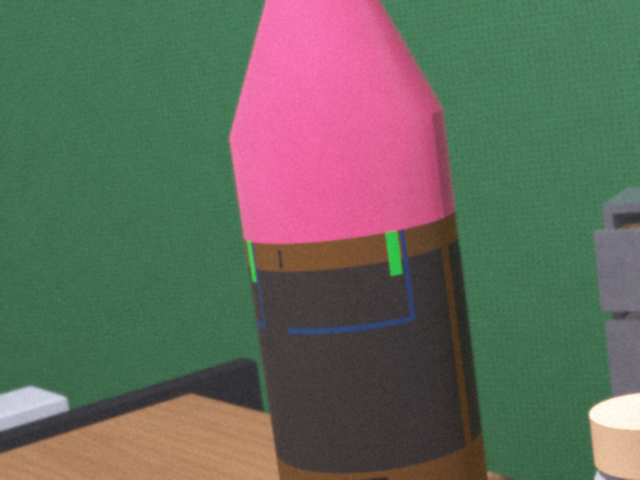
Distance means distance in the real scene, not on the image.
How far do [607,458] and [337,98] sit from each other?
152 millimetres

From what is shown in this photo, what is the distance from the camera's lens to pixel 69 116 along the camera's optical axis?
326.1cm

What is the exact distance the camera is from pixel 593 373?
275.0 cm

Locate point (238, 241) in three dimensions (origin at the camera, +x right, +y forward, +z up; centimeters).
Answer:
(-20.4, 310.1, -0.4)

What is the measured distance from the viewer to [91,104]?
3.222 meters

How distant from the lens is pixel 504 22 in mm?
2687

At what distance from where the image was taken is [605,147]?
2.641 metres

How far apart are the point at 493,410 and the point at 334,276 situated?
2.529 m

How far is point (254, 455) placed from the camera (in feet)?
2.228

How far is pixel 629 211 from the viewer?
2.187m

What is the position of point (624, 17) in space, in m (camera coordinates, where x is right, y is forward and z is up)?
(0.631, 2.571, 0.461)

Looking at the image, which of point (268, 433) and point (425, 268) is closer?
point (425, 268)

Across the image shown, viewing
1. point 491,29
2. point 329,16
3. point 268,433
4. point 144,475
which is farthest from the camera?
point 491,29

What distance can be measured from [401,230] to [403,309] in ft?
0.087

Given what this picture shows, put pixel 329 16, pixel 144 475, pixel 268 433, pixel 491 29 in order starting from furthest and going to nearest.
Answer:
pixel 491 29 > pixel 268 433 > pixel 144 475 > pixel 329 16

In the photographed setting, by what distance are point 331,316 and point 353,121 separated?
0.213 feet

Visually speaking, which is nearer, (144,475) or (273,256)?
(273,256)

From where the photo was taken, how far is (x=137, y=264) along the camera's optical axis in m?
3.255

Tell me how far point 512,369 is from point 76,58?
1371mm

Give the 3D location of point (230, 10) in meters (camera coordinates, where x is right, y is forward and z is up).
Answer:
(-0.215, 2.984, 0.552)

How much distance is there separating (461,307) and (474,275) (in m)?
2.420

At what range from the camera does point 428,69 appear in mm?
2787

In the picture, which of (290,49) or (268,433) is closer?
(290,49)
